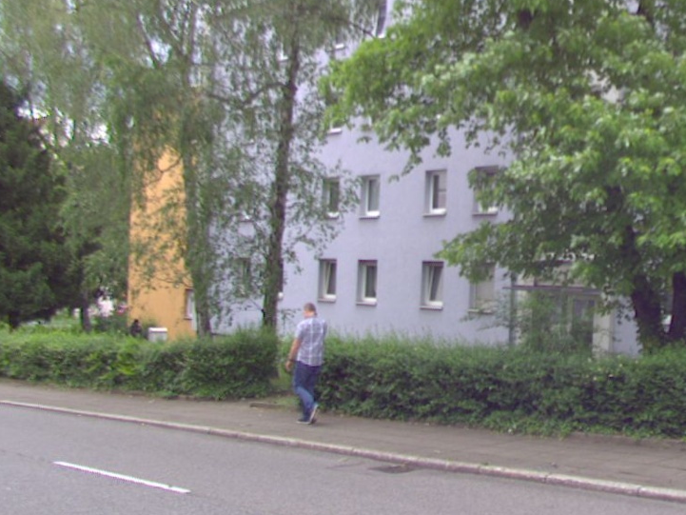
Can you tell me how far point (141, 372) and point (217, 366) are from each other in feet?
7.59

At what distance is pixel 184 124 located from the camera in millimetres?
22269

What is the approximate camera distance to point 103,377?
22.7 metres

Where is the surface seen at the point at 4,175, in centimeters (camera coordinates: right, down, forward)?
(-1113, -262, 3522)

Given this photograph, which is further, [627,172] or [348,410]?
[348,410]

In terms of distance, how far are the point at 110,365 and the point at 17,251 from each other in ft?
40.6

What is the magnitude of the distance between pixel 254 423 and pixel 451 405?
3.39m

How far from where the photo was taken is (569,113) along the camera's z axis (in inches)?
472

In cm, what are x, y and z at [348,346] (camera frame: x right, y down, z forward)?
(13, 144, 1602)

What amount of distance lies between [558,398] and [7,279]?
2487 centimetres

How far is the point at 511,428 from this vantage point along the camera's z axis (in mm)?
13042

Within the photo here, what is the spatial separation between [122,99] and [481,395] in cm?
1010

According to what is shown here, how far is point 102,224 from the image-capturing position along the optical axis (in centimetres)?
2562

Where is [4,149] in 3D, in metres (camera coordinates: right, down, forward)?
(-11.04, -3.45, 34.93)

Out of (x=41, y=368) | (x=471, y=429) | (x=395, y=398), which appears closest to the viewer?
(x=471, y=429)

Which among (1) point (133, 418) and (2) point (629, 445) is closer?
(2) point (629, 445)

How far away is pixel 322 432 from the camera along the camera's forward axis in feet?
46.2

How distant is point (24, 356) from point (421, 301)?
35.3 ft

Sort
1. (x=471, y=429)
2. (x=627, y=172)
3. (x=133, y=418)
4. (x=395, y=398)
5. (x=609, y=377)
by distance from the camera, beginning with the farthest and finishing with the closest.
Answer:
(x=133, y=418), (x=395, y=398), (x=471, y=429), (x=609, y=377), (x=627, y=172)

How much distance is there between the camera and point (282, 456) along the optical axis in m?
12.2

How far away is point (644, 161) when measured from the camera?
35.3 ft

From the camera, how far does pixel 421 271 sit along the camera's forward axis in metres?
28.8

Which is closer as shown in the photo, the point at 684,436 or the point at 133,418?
the point at 684,436
